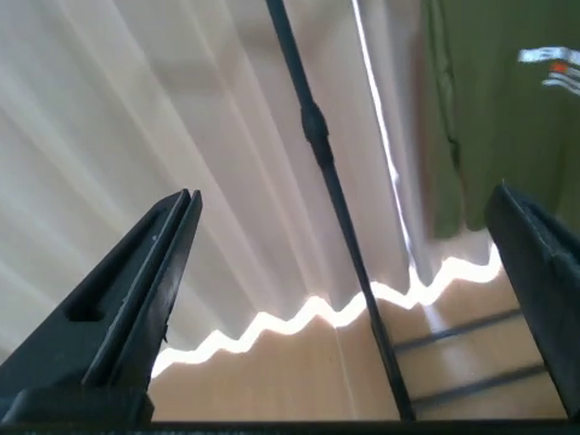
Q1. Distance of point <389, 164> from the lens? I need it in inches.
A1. 35.9

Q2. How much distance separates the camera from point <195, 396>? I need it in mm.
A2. 1295

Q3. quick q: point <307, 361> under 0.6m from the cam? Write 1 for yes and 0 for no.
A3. 0

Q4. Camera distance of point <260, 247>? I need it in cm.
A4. 108.3

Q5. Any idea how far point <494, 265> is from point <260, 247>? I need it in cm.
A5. 69.8

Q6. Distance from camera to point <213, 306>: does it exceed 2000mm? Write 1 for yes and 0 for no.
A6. 0

